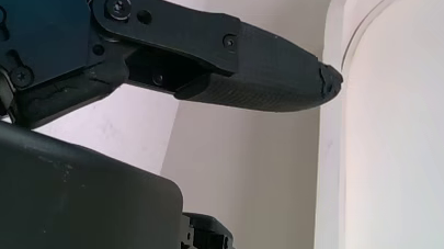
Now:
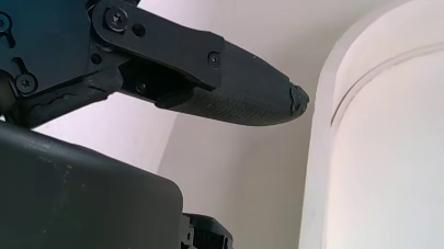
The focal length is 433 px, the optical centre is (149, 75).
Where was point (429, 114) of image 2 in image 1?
[438, 38]
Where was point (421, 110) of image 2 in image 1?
[430, 35]
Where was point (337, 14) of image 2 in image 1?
out of view
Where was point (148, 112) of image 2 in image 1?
hidden
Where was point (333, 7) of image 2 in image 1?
out of view
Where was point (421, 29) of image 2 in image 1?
out of view
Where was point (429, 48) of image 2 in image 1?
out of view
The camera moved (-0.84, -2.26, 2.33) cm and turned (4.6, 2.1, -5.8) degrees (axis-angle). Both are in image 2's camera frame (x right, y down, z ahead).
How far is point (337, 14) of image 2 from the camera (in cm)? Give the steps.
In image 1: out of view, so can't triangulate
Estimated depth ≈ 104.3 cm
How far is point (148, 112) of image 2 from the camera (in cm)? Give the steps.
In image 1: hidden, so can't triangulate
Estimated depth ≈ 78.1 cm
